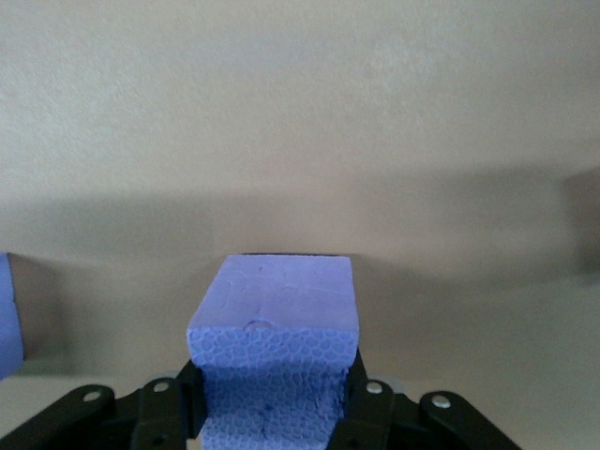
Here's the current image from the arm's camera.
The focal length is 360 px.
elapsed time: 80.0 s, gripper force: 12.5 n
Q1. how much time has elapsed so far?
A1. 80.0 s

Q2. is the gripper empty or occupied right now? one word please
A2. occupied

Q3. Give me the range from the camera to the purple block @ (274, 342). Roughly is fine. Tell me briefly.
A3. Close to 12cm.

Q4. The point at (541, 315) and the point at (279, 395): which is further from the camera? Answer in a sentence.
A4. That's the point at (541, 315).

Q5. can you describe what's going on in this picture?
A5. a bluish-purple foam-like block sits between two black gripper parts at the bottom of the view. behind it is a plain, pale beige-grey surface with soft shadows across it. part of another object in a similar colour pokes in at the left edge.

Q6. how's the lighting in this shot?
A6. soft and a bit dim, with blurry shadows

